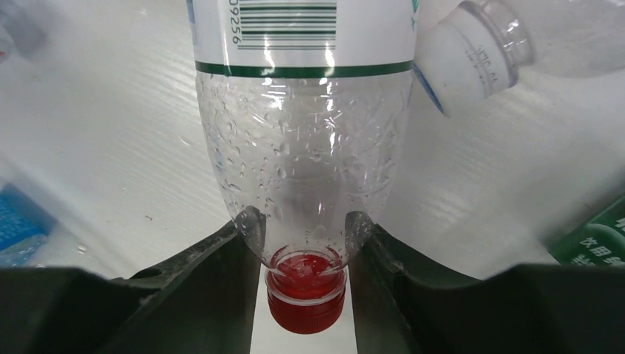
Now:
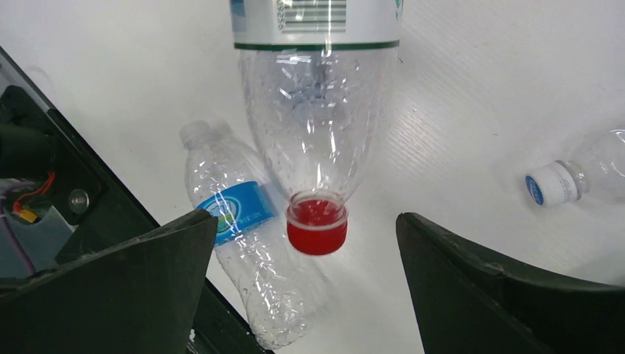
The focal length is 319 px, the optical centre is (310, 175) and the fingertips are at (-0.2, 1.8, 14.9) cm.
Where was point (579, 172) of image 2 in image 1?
[510, 19]
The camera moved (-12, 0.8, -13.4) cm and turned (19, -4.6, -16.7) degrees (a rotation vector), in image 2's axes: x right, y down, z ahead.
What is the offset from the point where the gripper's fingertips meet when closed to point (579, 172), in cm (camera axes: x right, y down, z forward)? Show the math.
In image 1: (510, 19)
Lens distortion: small
Corrected for the turn = (510, 19) rotated by (-19, 4.6, 16.7) degrees = (553, 193)
Disparity in x = 553 - 579 = -26 px
Pixels from centre = 553 - 310 = 243 px
Depth = (focal length * move right - pixels from centre * move ahead) / disparity = (319 * (-12) - 243 * (-13.4)) / (-26) = (-3828 - (-3256.2)) / (-26) = -571.8 / (-26) = 22.0 cm
Right of the camera ≈ 18.9 cm
Down from the camera ≈ -0.2 cm
Offset = (right, down, depth) - fingertips = (18.9, -0.2, 22.0) - (-0.2, 1.8, 14.9) = (19.1, -2.0, 7.1) cm
Would the fingertips close on that exact spot? no
